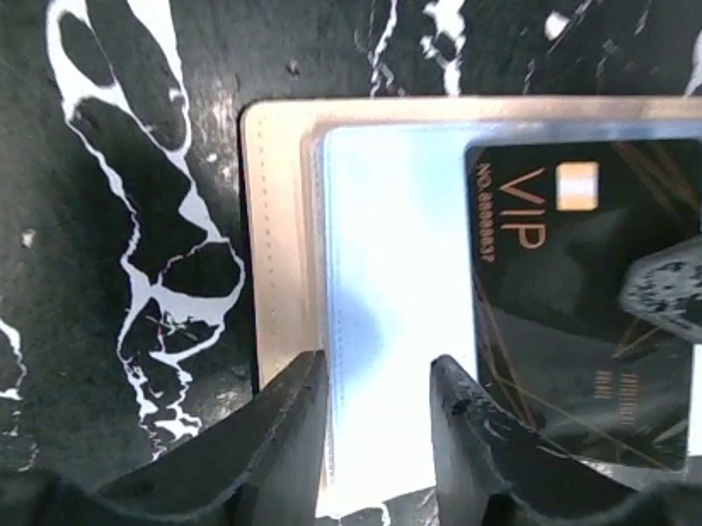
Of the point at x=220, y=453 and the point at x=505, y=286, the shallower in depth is the point at x=220, y=453.
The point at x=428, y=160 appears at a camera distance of sixteen centimetres.
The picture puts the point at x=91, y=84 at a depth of thirteen centimetres.
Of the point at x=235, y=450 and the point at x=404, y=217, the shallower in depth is the point at x=235, y=450.
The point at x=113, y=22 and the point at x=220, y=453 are nine centimetres apart.
